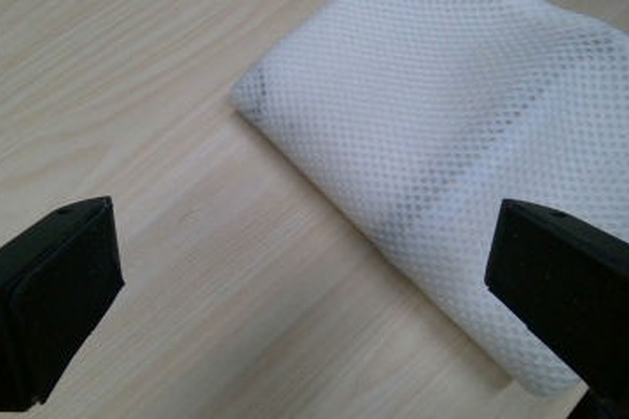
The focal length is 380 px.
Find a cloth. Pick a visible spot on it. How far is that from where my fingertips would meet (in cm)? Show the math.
Where the fingertips would meet: at (309, 216), depth ≈ 11.2 cm
Cloth: at (465, 131), depth ≈ 17.4 cm
Ahead = object depth - fingertip depth = 17.4 - 11.2 = 6.2 cm
Right of the fingertips ≈ 7.8 cm
Down from the fingertips ≈ -3.8 cm
Total distance = √(ahead² + right² + down²) = √(6.2² + 7.8² + (-3.8)²) = 10.7 cm
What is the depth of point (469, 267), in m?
0.158
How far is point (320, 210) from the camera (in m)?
0.193
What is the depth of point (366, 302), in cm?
17.6
